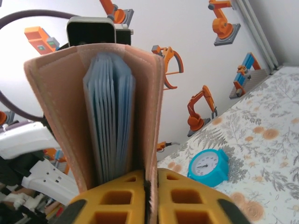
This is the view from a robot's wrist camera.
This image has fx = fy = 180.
Which one is farther, camera-wise: the spot at pixel (167,124) or the spot at pixel (135,184)?
(A) the spot at pixel (135,184)
(B) the spot at pixel (167,124)
Answer: B
From where this photo was taken, how far away is the blue-grey sleeves @ (112,117)?
(A) 7.5 centimeters
(B) 4.0 centimeters
Answer: A
Tell which is farther away: the spot at pixel (169,158) or the spot at pixel (262,176).
(A) the spot at pixel (262,176)
(B) the spot at pixel (169,158)
Answer: B
I'd like the distance from the camera to the spot at pixel (224,8).
(A) 133.8 centimeters
(B) 69.1 centimeters
Answer: B
What's the depth of the spot at pixel (271,24) in this frame?
(A) 71.6 centimeters
(B) 108.3 centimeters
Answer: A
